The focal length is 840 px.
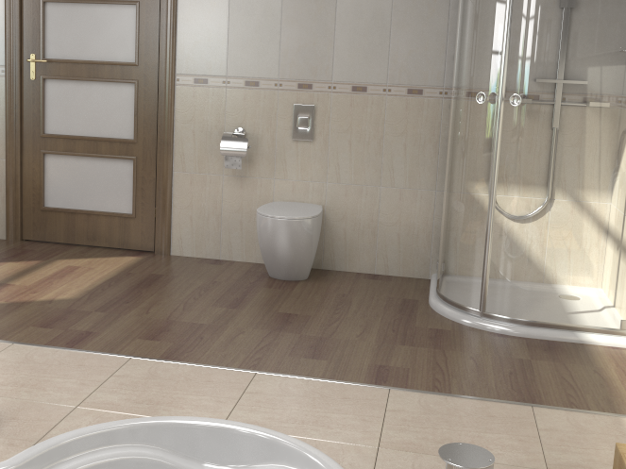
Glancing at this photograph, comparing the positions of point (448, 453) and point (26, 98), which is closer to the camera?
point (448, 453)

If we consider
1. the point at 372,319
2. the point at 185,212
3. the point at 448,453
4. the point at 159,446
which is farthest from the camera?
the point at 185,212

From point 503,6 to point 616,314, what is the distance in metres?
1.43

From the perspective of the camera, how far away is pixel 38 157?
4996 millimetres

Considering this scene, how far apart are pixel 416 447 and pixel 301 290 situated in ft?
5.91

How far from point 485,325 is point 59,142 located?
8.96ft

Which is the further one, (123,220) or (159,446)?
(123,220)

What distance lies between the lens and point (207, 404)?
2.86 m

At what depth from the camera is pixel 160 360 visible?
323 centimetres

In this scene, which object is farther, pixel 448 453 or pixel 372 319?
pixel 372 319

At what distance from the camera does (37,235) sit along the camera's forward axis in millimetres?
5094

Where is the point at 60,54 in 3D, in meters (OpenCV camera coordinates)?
(-1.50, -1.07, 4.87)

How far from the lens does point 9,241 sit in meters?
5.09

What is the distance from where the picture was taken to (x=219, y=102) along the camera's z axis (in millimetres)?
4738

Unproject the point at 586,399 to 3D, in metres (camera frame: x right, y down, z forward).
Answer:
(0.99, 0.60, 3.12)

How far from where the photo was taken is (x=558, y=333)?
3.79m

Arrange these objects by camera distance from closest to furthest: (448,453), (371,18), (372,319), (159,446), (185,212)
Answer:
(448,453)
(159,446)
(372,319)
(371,18)
(185,212)

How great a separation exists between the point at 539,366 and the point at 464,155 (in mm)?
1038

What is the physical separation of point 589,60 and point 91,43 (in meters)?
2.80

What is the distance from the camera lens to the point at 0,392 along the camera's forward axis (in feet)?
9.34

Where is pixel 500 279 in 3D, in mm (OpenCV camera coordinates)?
(844, 202, 3835)

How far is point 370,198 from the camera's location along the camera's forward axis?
15.4 feet

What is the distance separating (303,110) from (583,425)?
2411 millimetres
